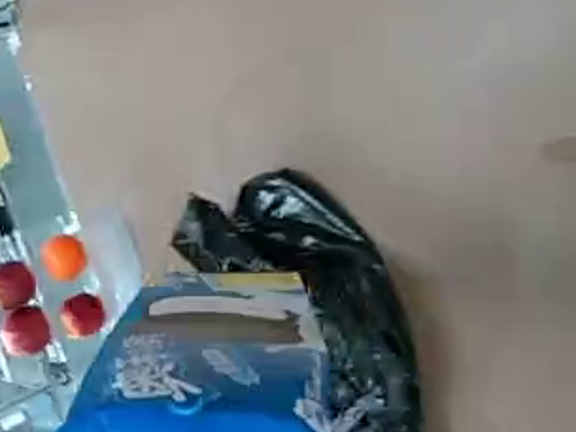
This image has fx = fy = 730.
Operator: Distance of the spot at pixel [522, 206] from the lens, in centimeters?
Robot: 61.6 centimeters
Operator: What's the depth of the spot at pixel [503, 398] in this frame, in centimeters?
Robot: 69.3 centimeters
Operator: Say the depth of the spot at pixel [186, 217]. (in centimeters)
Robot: 85.2 centimeters
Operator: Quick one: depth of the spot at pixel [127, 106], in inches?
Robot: 42.2 inches
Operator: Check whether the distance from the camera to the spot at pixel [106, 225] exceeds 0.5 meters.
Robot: yes
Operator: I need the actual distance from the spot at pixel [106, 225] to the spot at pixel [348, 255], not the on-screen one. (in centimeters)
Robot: 60.1 centimeters
